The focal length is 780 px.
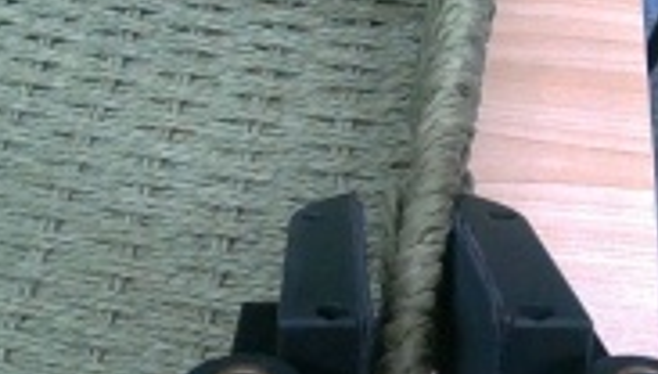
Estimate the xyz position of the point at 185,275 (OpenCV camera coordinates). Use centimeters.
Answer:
(-4.0, 2.5, 21.7)

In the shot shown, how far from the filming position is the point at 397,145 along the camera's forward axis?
0.779 ft

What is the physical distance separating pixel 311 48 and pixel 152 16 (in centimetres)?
5.8

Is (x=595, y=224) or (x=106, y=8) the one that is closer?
(x=595, y=224)

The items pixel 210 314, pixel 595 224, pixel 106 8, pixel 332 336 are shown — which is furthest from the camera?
pixel 106 8

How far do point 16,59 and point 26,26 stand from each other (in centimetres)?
1.5

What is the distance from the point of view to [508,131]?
25.1 centimetres

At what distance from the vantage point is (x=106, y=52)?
0.865ft

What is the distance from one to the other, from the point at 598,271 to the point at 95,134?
15.7cm

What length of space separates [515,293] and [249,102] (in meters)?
0.178

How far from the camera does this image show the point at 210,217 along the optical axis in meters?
0.227

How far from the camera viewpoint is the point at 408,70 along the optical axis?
25.4 centimetres

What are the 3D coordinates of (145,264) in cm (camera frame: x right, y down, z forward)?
(-5.2, 2.2, 21.9)

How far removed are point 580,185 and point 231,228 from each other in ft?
0.348

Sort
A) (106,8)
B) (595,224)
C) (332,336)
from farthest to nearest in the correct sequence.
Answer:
(106,8), (595,224), (332,336)

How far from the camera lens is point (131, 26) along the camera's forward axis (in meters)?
0.270

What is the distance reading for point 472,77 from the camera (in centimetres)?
11.6

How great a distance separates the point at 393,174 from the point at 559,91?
6.8 centimetres

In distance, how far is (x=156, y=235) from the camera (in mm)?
224

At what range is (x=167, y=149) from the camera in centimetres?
24.1

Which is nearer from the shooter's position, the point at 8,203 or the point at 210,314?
the point at 210,314

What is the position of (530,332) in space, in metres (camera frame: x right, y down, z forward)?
(0.020, 0.015, 0.077)

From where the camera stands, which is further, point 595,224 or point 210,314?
point 595,224
